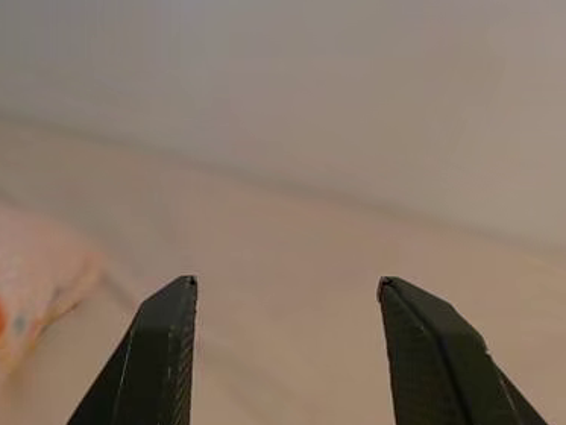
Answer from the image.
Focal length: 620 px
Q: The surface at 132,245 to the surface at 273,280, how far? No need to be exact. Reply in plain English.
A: Around 18cm, point to point.
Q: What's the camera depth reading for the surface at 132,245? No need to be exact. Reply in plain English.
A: Estimated at 76cm.
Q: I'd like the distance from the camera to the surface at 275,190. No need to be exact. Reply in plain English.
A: 98cm, roughly.
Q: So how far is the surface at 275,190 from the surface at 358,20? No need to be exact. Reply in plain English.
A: 28cm
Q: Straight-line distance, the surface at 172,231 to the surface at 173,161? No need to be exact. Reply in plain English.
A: Roughly 20cm.
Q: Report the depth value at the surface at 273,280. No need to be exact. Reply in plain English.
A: That's 78cm.
